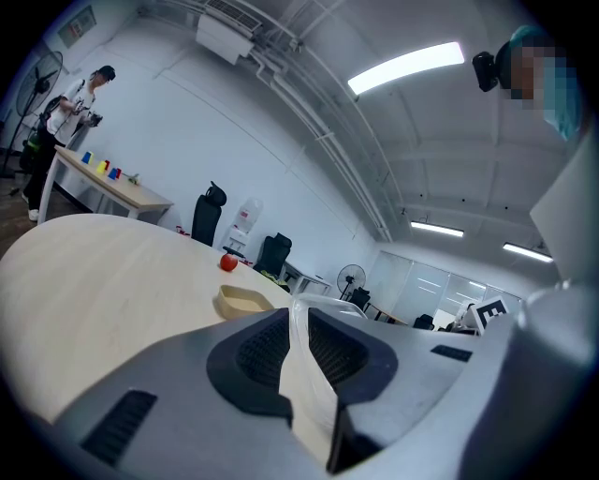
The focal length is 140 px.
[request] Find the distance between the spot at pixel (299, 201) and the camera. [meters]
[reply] 2.589 m
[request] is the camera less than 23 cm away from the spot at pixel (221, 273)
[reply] no
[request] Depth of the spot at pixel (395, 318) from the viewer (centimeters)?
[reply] 279.3 cm
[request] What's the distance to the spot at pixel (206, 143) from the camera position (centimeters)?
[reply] 151.9 cm
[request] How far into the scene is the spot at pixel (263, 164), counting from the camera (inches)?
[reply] 81.0 in
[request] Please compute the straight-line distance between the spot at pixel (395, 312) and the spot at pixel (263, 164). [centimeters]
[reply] 482.5 cm
